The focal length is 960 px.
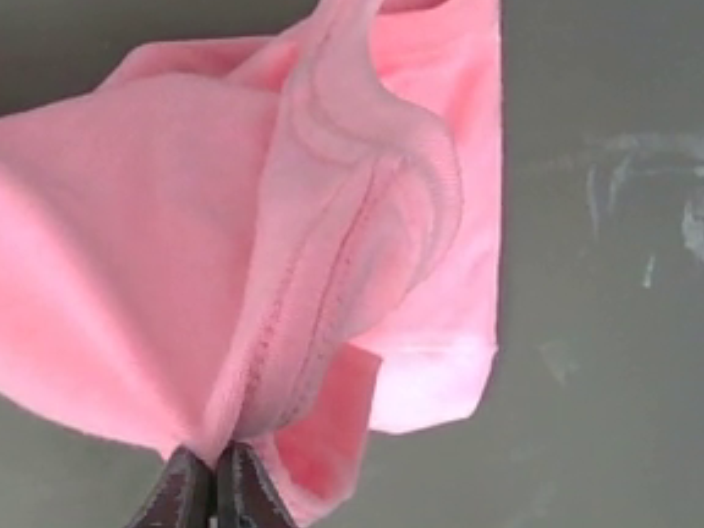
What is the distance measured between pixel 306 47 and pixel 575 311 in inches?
4.78

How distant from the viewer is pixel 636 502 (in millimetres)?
330

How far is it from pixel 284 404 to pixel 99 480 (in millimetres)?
213

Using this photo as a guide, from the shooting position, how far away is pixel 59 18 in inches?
12.57

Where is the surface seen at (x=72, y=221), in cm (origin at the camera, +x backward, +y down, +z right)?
(-29.2, -1.3, -8.7)

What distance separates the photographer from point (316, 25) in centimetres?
29.3

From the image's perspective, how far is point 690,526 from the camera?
0.329 m

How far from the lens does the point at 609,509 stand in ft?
1.086

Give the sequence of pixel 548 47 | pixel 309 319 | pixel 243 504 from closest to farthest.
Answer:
pixel 243 504 → pixel 309 319 → pixel 548 47

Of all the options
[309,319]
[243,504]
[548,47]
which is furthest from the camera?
[548,47]

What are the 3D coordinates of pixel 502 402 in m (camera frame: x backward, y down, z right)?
(-0.328, 0.047, 0.050)

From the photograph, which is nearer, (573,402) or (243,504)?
(243,504)

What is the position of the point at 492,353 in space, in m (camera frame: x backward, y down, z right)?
(-0.318, 0.029, 0.045)

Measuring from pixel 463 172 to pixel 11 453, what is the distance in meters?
0.197

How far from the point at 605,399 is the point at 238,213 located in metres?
0.137

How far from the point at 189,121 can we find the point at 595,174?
0.420ft

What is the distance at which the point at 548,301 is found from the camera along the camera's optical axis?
0.321 metres

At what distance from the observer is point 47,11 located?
0.319 meters

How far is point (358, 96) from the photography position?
0.818 feet

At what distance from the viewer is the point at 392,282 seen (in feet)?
0.692

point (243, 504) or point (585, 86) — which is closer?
point (243, 504)

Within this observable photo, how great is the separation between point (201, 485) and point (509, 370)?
8.58 inches

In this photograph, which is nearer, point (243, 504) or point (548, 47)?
point (243, 504)
